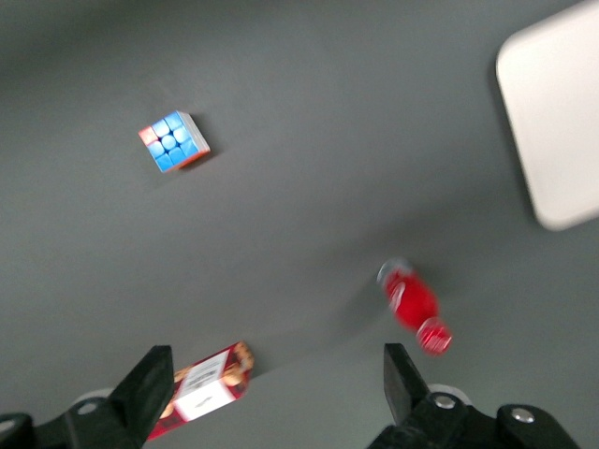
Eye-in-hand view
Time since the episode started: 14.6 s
What is the direct line distance between pixel (404, 171) and the bottle at pixel (415, 306)? Reply in plain English. -> I'd say 7.6 inches.
Pixel (481, 341) — depth? Reply in plain English. -> The camera is 22.4 inches from pixel (481, 341).
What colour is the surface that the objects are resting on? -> The surface is grey.
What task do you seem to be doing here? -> I seem to be moving my gripper over a table of scattered objects, perhaps to pick one up, though it isn't clear which.
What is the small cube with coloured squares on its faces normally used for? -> It is a puzzle that people twist and turn to line up the colours.
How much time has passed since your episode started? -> 14.6 seconds have passed since the episode started.
